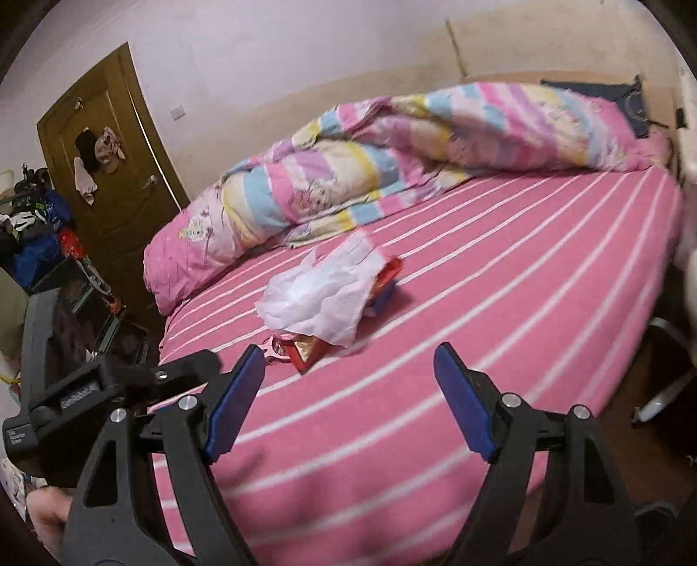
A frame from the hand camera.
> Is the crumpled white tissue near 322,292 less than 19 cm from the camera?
no
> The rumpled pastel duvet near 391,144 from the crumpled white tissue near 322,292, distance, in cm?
roughly 48 cm
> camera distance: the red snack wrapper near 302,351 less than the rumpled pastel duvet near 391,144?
yes
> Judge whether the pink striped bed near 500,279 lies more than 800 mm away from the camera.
no
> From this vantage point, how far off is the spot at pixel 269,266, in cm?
roughly 62 cm
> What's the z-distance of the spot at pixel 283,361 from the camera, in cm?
roughly 36 cm
